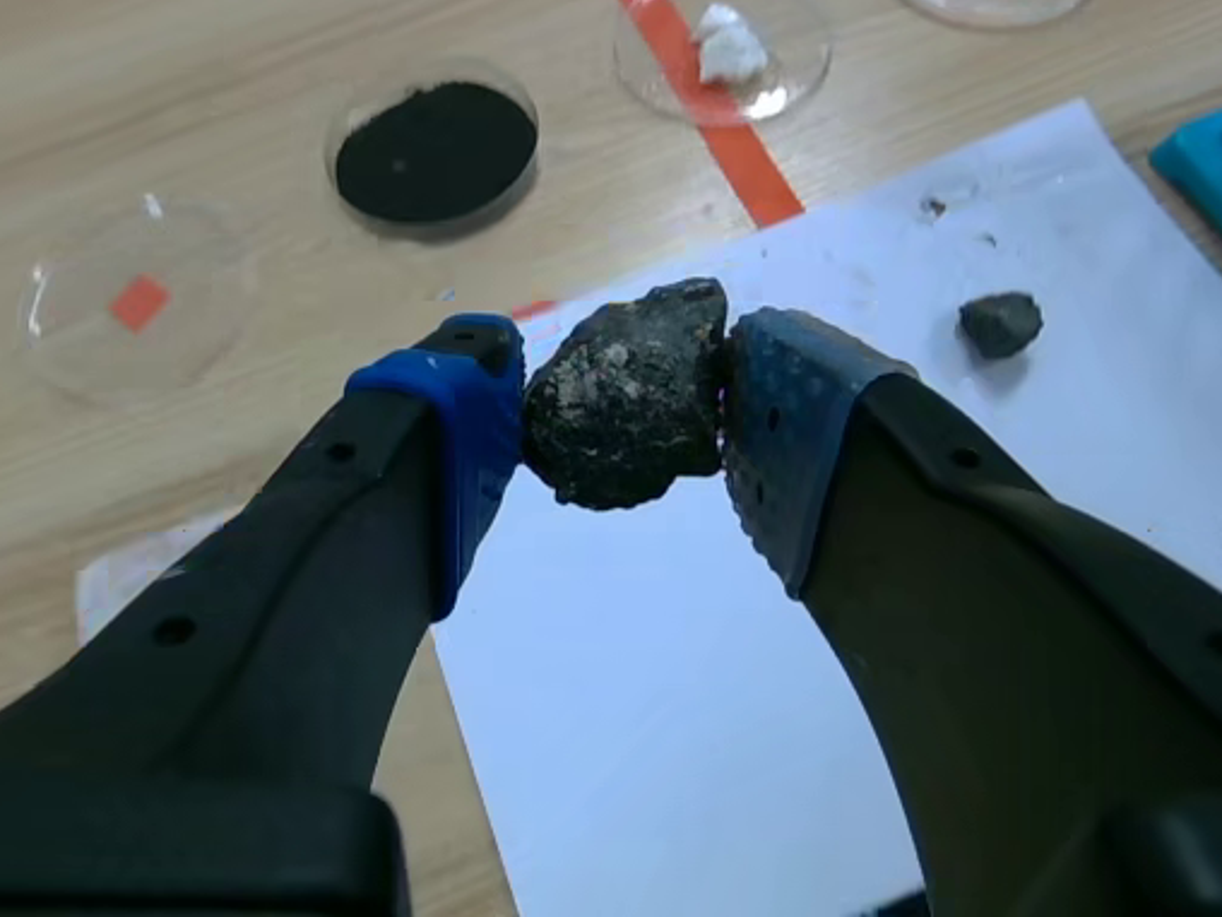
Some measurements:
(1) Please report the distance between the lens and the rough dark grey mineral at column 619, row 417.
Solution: 12.9 cm
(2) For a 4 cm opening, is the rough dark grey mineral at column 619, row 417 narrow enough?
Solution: yes
